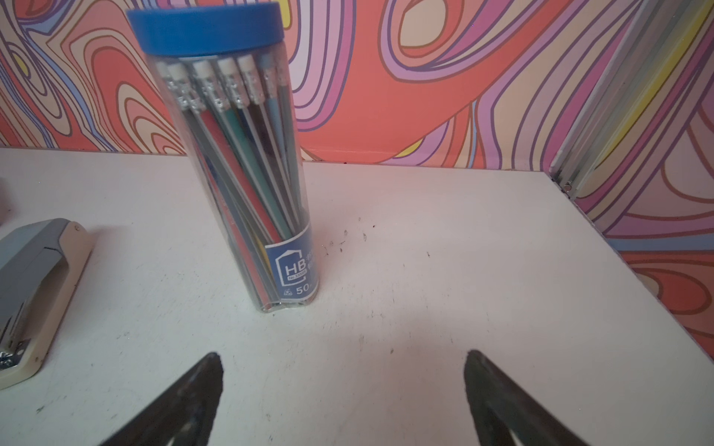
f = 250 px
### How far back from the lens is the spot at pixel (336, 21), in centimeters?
around 33.9 centimeters

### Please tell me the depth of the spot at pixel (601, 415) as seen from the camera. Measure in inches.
around 6.9 inches

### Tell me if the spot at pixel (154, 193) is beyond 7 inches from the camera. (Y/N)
Y

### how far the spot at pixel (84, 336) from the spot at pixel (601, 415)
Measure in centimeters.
around 41.5 centimeters

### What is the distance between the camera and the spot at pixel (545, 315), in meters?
around 0.228 meters

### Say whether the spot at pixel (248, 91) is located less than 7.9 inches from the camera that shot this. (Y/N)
Y

